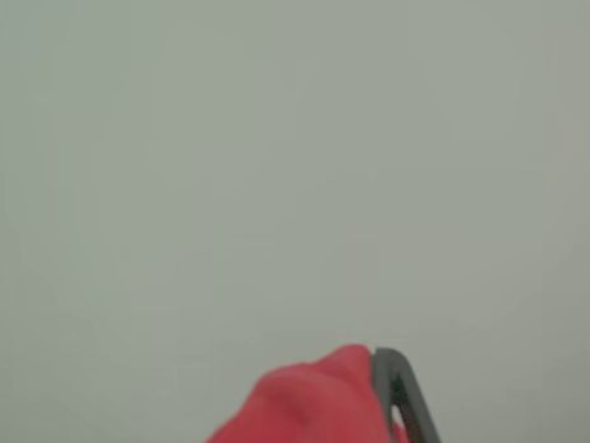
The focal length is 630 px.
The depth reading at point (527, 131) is 0.498 m.
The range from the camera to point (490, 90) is 0.480 m.
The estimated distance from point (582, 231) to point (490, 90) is 0.167 m.
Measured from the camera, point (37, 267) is 0.415 m away.
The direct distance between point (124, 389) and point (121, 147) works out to 0.171 m.
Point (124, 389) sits 0.454 m from the camera.
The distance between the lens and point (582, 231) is 0.545 m.
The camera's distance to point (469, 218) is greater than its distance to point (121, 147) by 0.093 m.
